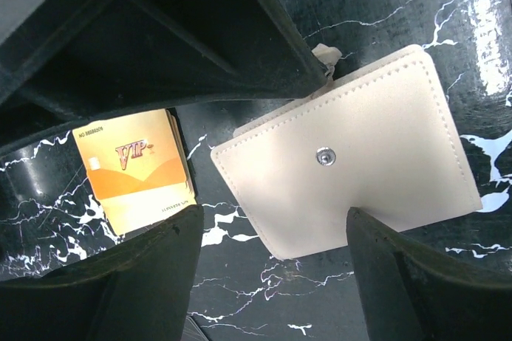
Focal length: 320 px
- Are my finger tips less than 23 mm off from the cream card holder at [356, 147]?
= no
